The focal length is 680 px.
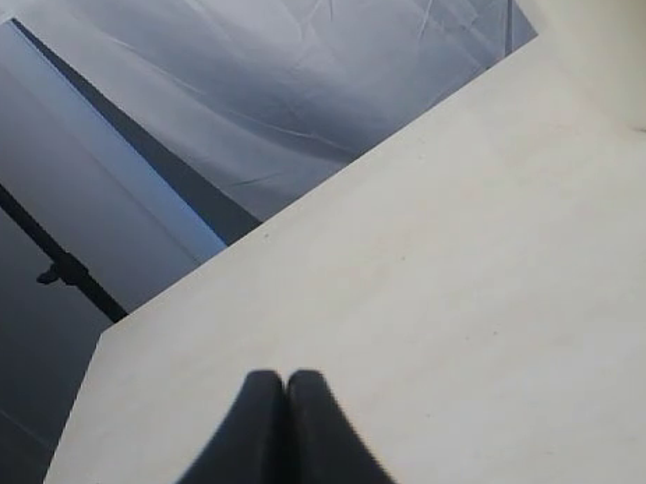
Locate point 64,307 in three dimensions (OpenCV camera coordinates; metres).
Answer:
(-0.425, 0.108, 1.113)

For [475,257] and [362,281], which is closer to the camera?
[475,257]

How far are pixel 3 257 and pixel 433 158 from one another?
30.32 inches

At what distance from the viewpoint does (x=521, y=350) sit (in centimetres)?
38.1

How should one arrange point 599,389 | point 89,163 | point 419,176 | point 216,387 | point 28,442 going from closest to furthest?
point 599,389 → point 216,387 → point 419,176 → point 89,163 → point 28,442

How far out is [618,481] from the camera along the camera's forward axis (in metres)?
0.297

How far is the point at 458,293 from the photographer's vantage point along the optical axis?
0.448 metres

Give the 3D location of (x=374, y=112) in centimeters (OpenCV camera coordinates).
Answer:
(6.6, -16.7, 88.8)

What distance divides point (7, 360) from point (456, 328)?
102.8cm

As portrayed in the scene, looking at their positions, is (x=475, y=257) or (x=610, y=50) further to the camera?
(x=475, y=257)

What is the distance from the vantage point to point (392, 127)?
903mm

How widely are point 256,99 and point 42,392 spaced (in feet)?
2.364

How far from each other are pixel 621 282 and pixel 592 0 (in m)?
0.153

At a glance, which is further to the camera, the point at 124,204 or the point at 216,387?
the point at 124,204

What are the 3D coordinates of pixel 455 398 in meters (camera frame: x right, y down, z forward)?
(0.072, 0.086, 0.385)

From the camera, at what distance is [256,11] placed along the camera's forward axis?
0.803m

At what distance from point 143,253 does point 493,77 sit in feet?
2.273

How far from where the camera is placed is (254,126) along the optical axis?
3.098 ft

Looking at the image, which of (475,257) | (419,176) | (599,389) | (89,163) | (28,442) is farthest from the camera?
(28,442)

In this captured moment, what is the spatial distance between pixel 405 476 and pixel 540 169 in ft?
0.787

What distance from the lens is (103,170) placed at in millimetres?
1045

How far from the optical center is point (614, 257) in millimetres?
390

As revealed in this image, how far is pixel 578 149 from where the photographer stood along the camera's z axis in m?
0.482
